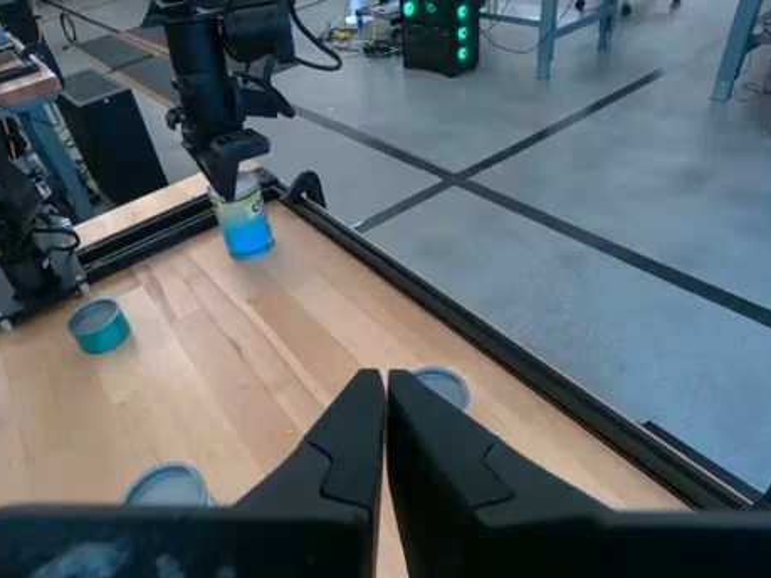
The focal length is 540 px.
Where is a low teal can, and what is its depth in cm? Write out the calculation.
Pixel: (98, 326)
Edge pixels: (75, 339), (123, 315)
Apparent span = √((123 − 75)² + (339 − 315)²) = 54 px
Real span ≈ 6.0 cm
Distance = focal length × real span / apparent span = 540 × 6.0 / 54 = 60.0 cm
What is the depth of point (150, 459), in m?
0.512
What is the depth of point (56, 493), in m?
0.500
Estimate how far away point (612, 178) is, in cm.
235.0
